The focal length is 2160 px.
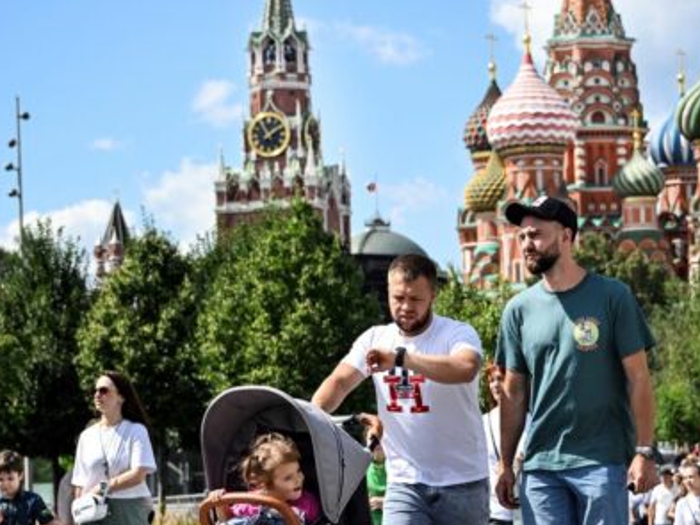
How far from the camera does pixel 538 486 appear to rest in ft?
33.3

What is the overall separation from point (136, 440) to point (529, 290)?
3.96 metres

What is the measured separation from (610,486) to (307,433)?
1570mm

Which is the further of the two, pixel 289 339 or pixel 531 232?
pixel 289 339

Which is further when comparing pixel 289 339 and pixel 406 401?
pixel 289 339

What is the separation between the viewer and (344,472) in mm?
10002

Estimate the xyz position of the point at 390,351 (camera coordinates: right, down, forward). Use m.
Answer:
(0.19, 0.41, 10.08)

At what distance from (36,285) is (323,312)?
10.5 m

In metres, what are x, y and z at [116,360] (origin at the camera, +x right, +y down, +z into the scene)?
(-7.05, 2.97, 65.79)

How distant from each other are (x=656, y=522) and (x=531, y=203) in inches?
611

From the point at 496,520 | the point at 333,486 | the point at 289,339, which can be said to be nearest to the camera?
the point at 333,486

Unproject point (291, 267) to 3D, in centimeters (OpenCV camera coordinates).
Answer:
(-175, 16, 6469)

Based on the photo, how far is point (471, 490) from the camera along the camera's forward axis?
10.4m

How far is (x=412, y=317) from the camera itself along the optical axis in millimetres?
10486

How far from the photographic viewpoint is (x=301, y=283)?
211 ft

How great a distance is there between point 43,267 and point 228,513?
59765mm

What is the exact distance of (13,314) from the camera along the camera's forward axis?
225 ft

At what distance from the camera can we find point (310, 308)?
63.5m

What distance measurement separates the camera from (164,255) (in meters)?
68.4

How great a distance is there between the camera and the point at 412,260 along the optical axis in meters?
10.6

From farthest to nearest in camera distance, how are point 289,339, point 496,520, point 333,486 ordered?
1. point 289,339
2. point 496,520
3. point 333,486

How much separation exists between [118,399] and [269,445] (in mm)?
3725

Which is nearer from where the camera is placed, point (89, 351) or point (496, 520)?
point (496, 520)
